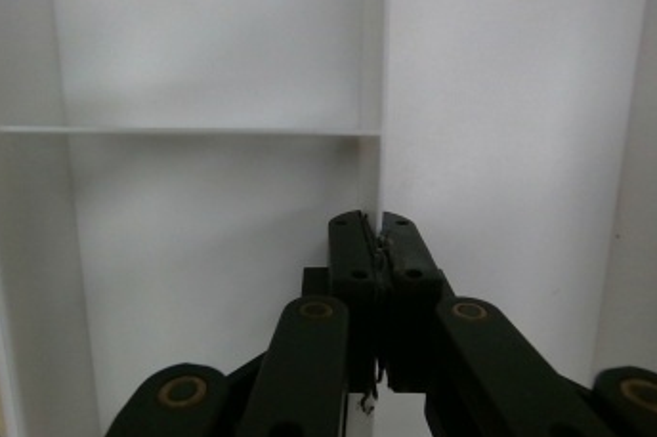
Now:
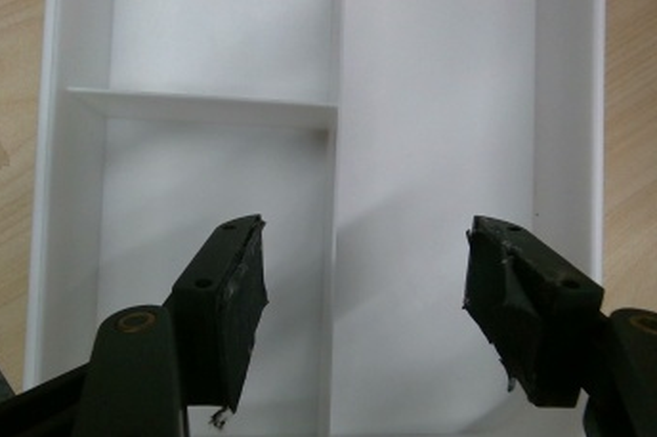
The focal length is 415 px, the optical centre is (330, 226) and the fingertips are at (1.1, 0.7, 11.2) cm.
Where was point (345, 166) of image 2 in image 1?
[388, 194]
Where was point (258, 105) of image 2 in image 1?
[271, 136]
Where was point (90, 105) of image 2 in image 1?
[39, 136]
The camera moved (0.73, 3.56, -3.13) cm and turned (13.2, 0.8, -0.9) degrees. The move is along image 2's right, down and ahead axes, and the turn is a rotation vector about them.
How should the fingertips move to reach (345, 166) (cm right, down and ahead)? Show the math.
Same point in image 1: (388, 194)
Lens distortion: small
Corrected for the turn = (388, 194) rotated by (-13.2, -0.8, 0.9) degrees = (382, 291)
Parallax in y = 291 − 166 = 125 px
Pixels from centre = 291 − 226 = 65 px
Depth = (focal length × move down − pixels from centre × move ahead) / parallax = (415 × 3.56 − 65 × (-3.13)) / 125 = (1477.4 − (-203.45)) / 125 = 1680.85 / 125 = 13.4 cm
Right of the camera = (x − centre x) × depth / focal length = (345 − 330) × 13.4 / 415 = 0.5 cm
Down from the camera = (y − centre y) × depth / focal length = (166 − 226) × 13.4 / 415 = -1.9 cm
From the fingertips = (right, down, depth) − fingertips = (0.5, -1.9, 13.4) − (1.1, 0.7, 11.2) = (-0.6, -2.6, 2.2) cm
If I closed now, would that point be between the fingertips? no
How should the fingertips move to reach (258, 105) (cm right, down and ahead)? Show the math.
Same point in image 1: (271, 136)
Lens distortion: small
Corrected for the turn = (271, 136) rotated by (-13.2, -0.8, 0.9) degrees = (267, 232)
Parallax in y = 232 − 105 = 127 px
Pixels from centre = 232 − 226 = 6 px
Depth = (focal length × move down − pixels from centre × move ahead) / parallax = (415 × 3.56 − 6 × (-3.13)) / 127 = (1477.4 − (-18.78)) / 127 = 1496.18 / 127 = 11.8 cm
Right of the camera = (x − centre x) × depth / focal length = (258 − 330) × 11.8 / 415 = -2.0 cm
Down from the camera = (y − centre y) × depth / focal length = (105 − 226) × 11.8 / 415 = -3.4 cm
From the fingertips = (right, down, depth) − fingertips = (-2.0, -3.4, 11.8) − (1.1, 0.7, 11.2) = (-3.1, -4.1, 0.6) cm
If I closed now, would that point be between the fingertips? no
